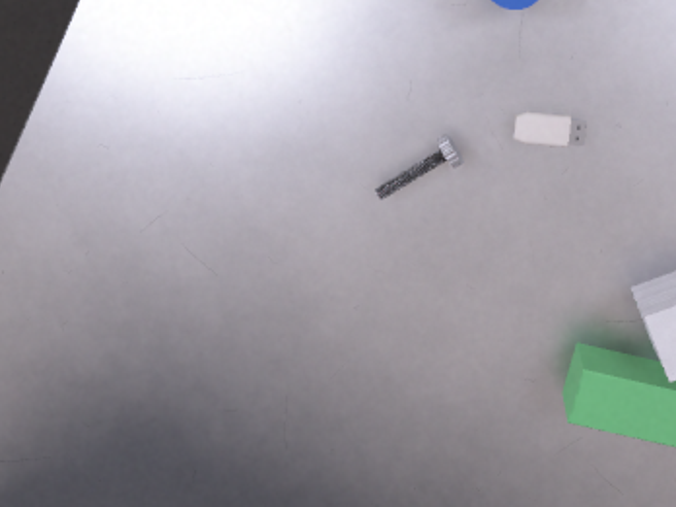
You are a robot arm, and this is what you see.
Prompt: what is distance of the spot at pixel x=422, y=160 to the camera
Response: Maybe 424 millimetres.

Prompt: what is distance of the bolt near x=424, y=168 to the camera
Response: Maybe 413 millimetres.

Prompt: what is distance of the plug near x=548, y=129 to the camera
Response: Maybe 395 millimetres.

